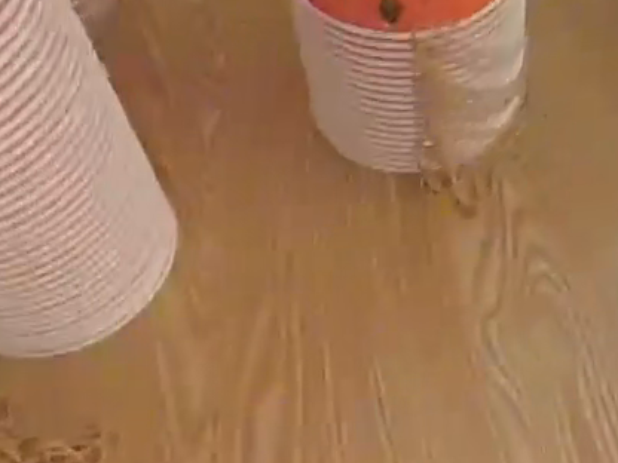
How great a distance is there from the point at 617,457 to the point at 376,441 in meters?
0.15

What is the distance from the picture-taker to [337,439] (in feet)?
1.68

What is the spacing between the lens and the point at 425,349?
53.7 cm

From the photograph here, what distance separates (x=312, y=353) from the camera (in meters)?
0.55

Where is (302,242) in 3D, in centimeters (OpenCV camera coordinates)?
(-0.4, 0.9, 61.3)

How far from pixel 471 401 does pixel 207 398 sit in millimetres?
170

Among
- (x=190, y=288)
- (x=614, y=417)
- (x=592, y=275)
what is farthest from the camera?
(x=190, y=288)

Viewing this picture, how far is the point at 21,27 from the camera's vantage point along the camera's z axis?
488mm

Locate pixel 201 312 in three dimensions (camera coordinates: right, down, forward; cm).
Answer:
(-7.3, 5.7, 59.3)

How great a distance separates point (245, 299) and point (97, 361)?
4.14 inches

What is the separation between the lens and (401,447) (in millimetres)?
501

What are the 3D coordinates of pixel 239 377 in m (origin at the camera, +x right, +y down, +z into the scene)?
(-0.044, 0.096, 0.551)

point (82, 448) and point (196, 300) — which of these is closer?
point (82, 448)

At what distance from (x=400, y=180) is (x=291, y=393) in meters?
0.18

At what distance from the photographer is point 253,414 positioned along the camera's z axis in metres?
0.53

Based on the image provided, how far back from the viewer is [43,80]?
51.0 cm

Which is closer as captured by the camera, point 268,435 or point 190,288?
point 268,435

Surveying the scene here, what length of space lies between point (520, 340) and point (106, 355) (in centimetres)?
27.6

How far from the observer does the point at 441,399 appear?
0.52 metres

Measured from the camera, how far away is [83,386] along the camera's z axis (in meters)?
0.56

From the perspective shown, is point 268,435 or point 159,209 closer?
point 268,435

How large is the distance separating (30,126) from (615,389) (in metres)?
0.39

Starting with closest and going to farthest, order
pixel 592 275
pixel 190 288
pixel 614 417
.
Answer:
pixel 614 417 < pixel 592 275 < pixel 190 288
